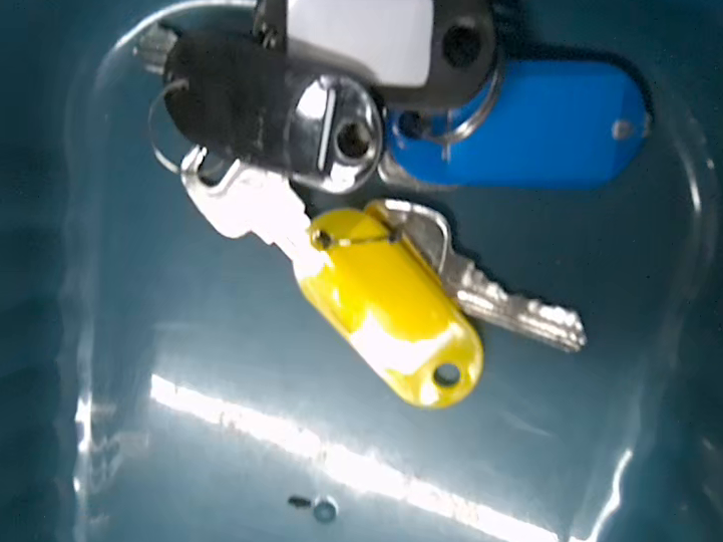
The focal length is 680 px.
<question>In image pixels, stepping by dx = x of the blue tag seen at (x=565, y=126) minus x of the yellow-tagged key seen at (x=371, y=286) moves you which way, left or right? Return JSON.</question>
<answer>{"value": "right"}</answer>
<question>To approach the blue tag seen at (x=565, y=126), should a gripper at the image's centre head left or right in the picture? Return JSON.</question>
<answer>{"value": "right"}</answer>
